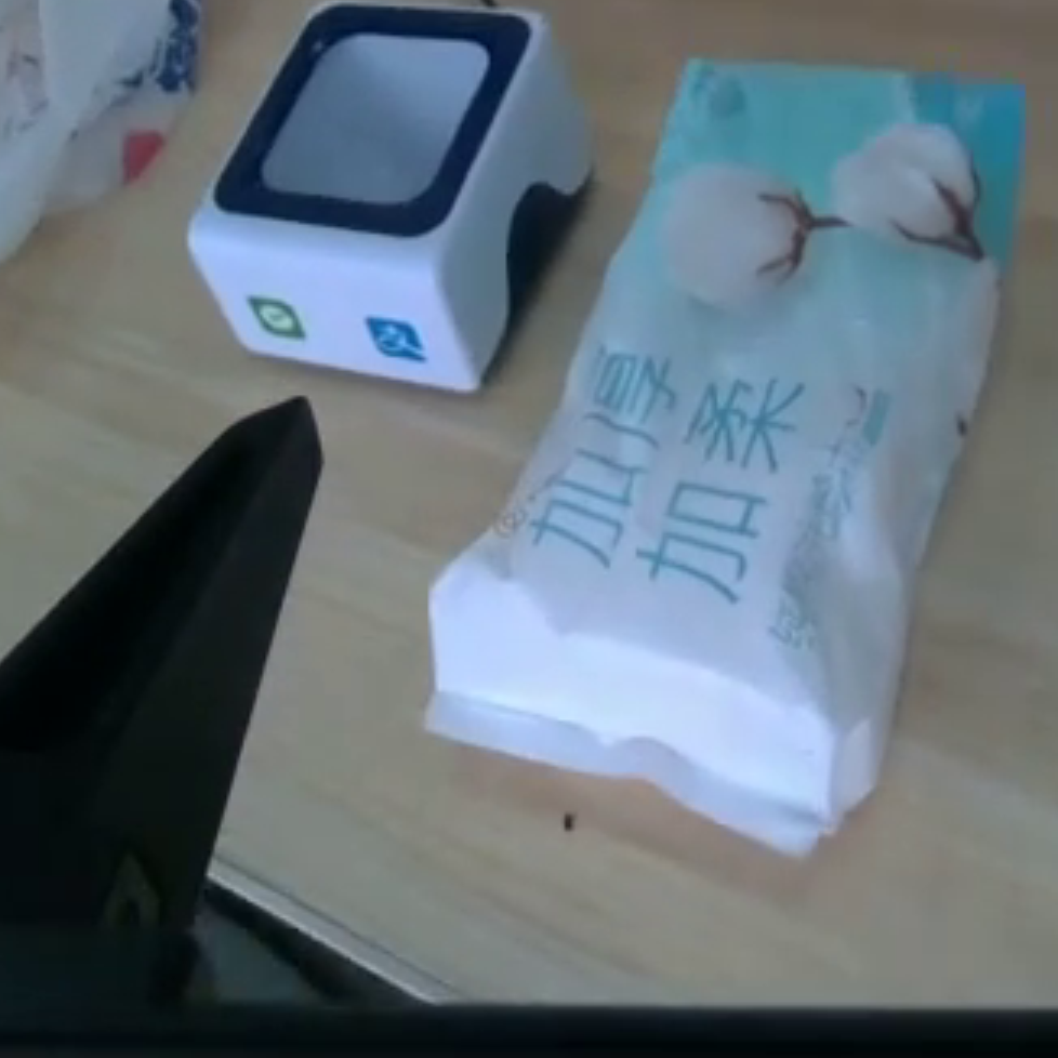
Q: Teleop here, how wide is the bag near (673,605) so I can set the jaws? A rough figure will do.
A: Approx. 100 millimetres.
